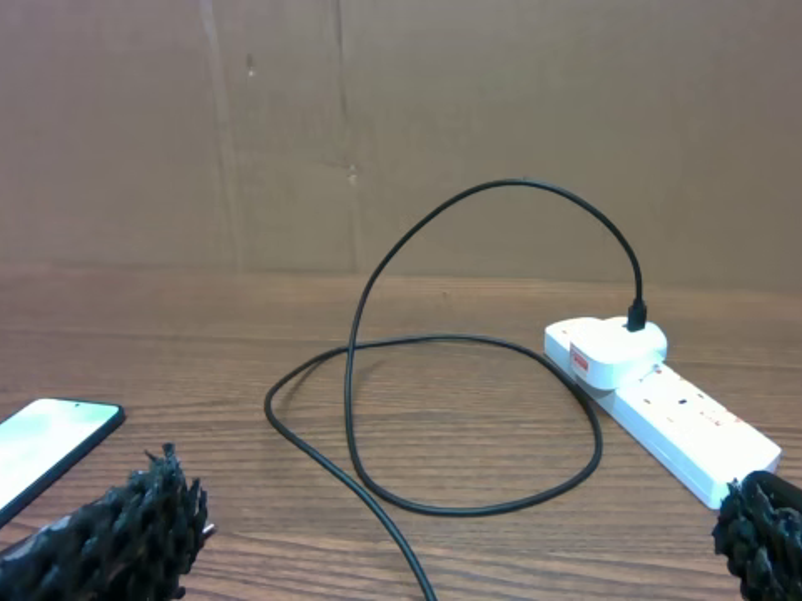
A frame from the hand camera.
Is the phone seen at [14, 461] beyond where the jaws end up after a 15 cm advance along their pointing direction? Reply YES or NO.
YES
To get my fingers lined up with the phone seen at [14, 461], which way and how far do I move sideways?
left: 29.6 cm
